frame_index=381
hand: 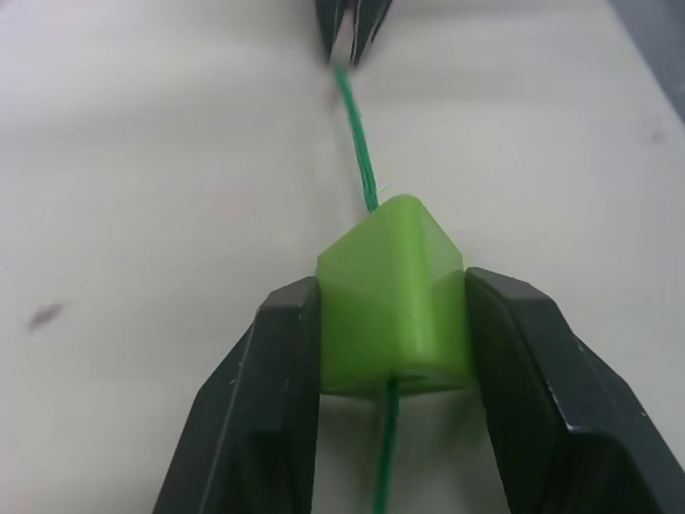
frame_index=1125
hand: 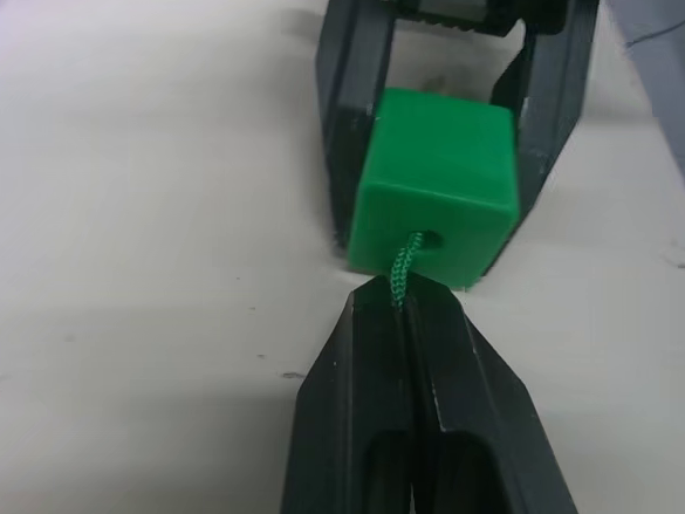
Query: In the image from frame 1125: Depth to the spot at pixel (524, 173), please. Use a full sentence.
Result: In camera coordinates, the spot at pixel (524, 173) has a depth of 9.9 centimeters.
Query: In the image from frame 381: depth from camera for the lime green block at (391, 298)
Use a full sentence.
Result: Seen from the camera, the lime green block at (391, 298) lies at a depth of 7.9 centimeters.
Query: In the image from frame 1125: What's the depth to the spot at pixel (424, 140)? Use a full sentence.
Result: Relative to the camera, the spot at pixel (424, 140) sits at a depth of 9.3 centimeters.
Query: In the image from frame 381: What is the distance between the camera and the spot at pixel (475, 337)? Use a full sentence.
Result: The spot at pixel (475, 337) lies at roughly 8.4 centimeters from the camera.
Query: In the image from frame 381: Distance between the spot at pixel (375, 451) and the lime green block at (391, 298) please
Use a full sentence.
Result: Measured point to point, the spot at pixel (375, 451) and the lime green block at (391, 298) are 3.2 centimeters apart.
